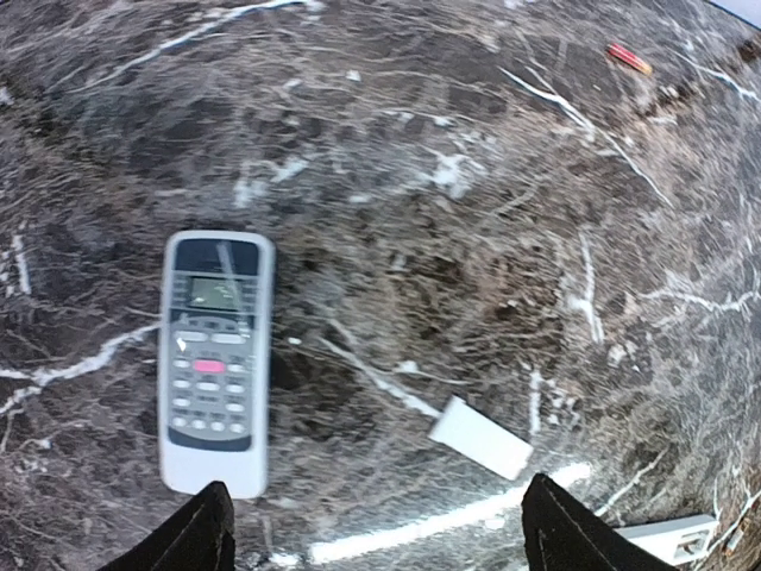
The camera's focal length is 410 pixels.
In pixel coordinates, is x of the white remote control minus x of the small reddish battery at column 620, row 52 negative or positive?
A: positive
B: negative
B
Dragging the white remote control to the right in the image: away from the centre or toward the centre?
A: away from the centre
B: toward the centre
B
Which half of a mirrored copy of this photo contains the small reddish battery at column 620, row 52, right or left?
A: right
B: left
B
